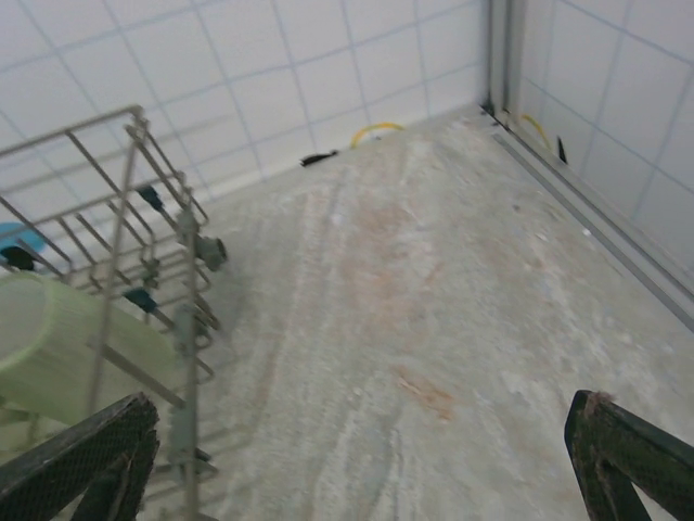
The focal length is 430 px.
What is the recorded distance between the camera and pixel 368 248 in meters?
0.408

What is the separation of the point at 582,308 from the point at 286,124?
0.370 meters

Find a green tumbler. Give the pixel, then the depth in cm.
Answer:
(65, 350), 22.1 cm

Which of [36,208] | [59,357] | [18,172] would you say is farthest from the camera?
[36,208]

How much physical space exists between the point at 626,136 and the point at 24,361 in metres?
0.475

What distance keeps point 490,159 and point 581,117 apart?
0.097 meters

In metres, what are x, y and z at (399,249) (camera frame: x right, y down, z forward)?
(0.045, -0.011, 0.398)

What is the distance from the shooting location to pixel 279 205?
1.569 ft

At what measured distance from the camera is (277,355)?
0.353 m

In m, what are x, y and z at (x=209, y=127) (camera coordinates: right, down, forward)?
(-0.161, -0.152, 0.481)

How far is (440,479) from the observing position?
0.879ft

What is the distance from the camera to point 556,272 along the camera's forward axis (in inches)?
13.57

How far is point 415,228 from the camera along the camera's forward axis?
41.0 centimetres

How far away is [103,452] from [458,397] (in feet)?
0.852

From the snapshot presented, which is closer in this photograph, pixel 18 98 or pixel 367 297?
pixel 367 297

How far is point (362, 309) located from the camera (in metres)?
0.364

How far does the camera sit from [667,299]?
312 mm

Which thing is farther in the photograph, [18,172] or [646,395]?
[18,172]
